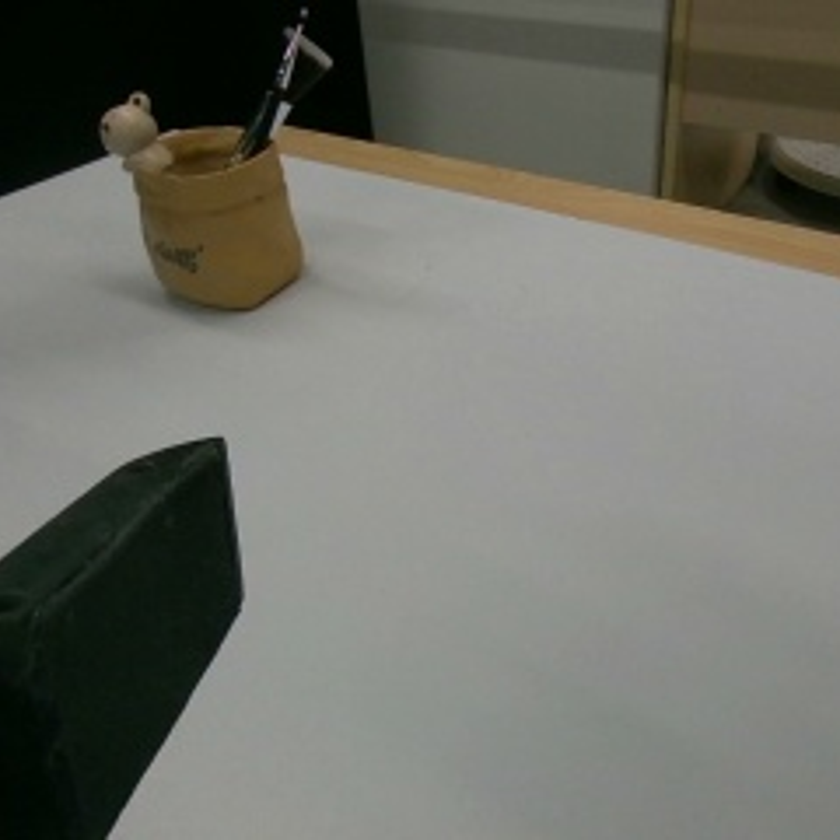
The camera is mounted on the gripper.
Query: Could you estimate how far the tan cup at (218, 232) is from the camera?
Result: 385 millimetres
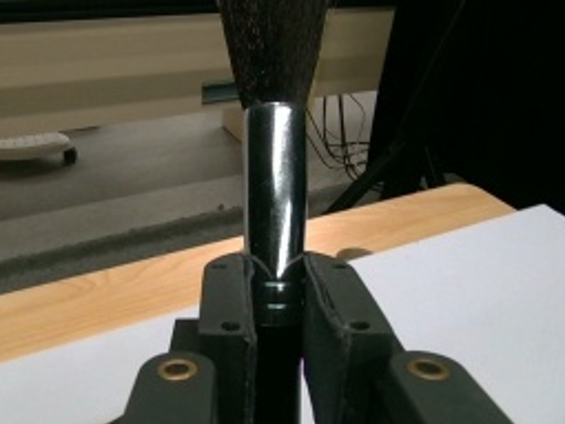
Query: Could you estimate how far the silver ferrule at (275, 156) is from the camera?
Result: 87 millimetres
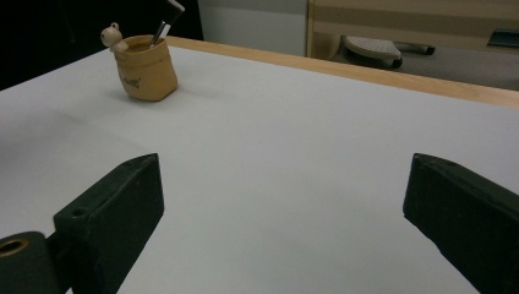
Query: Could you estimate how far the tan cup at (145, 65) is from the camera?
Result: 365 millimetres
